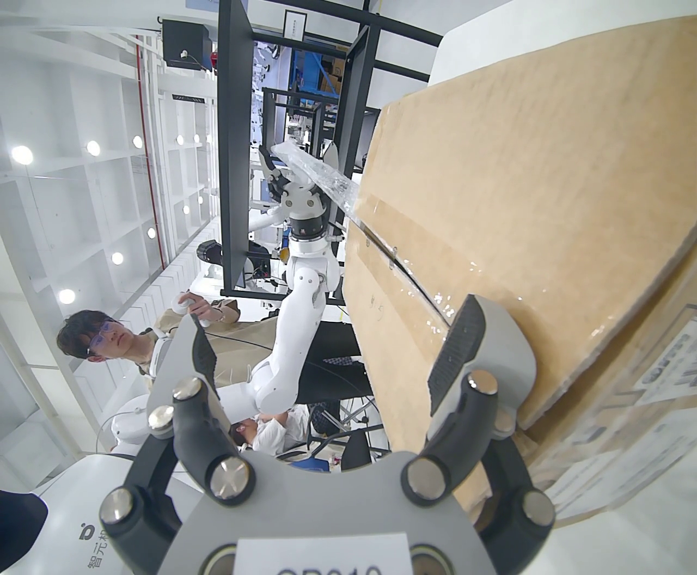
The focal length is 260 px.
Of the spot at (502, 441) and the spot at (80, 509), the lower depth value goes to the spot at (502, 441).
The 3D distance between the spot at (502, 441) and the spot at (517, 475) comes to 0.9cm.
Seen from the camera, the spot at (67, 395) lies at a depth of 317.0cm.
